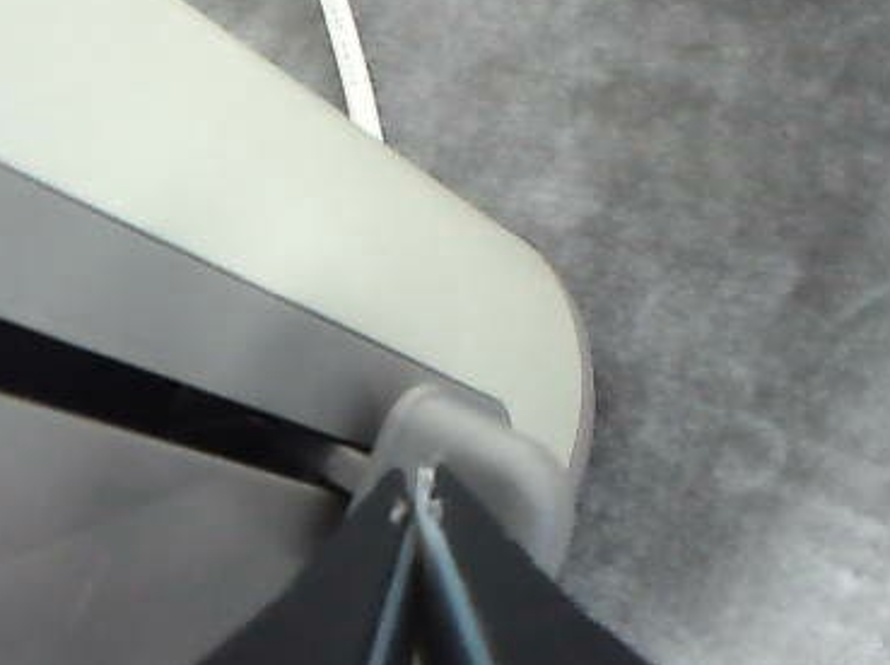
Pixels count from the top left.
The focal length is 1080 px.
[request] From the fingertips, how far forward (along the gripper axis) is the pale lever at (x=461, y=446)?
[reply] 0.6 in
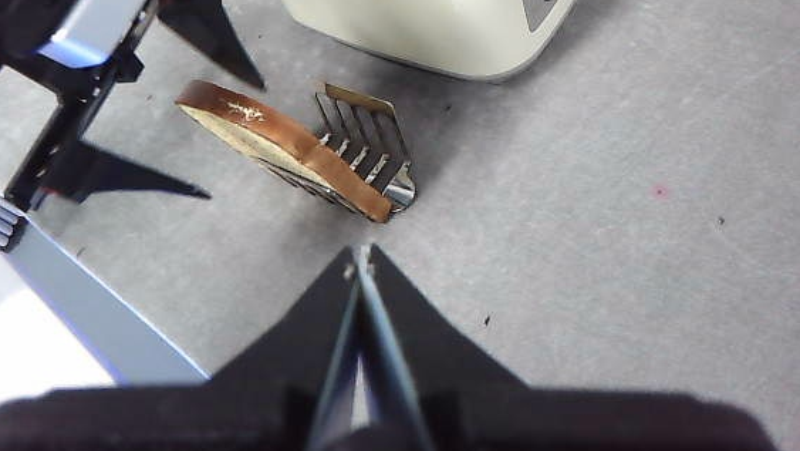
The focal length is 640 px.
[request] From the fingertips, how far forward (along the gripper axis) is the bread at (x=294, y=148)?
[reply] 8.7 in
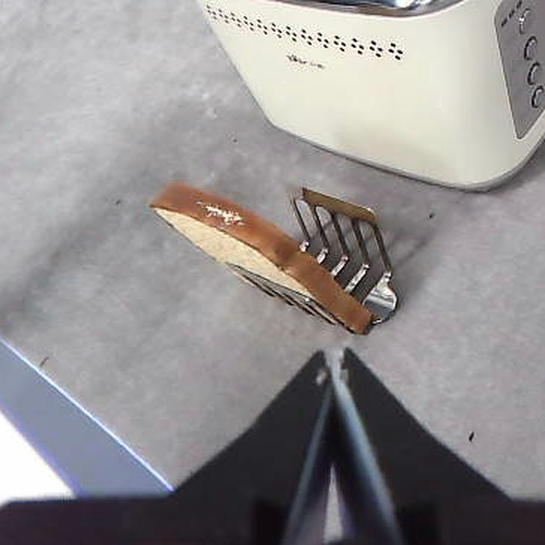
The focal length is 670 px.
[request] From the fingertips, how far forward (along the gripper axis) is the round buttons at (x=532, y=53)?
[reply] 12.4 in
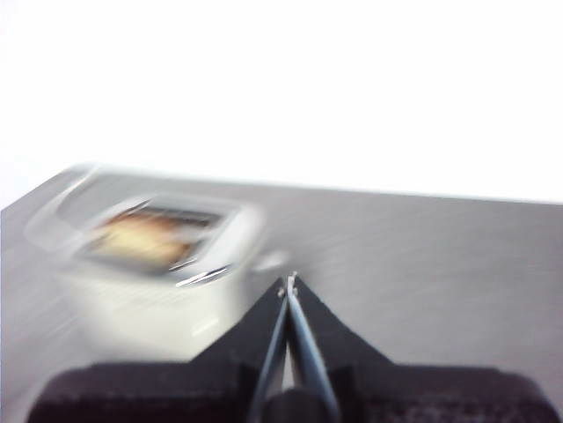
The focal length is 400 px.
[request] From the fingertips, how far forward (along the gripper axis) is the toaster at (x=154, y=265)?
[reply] 12.3 in
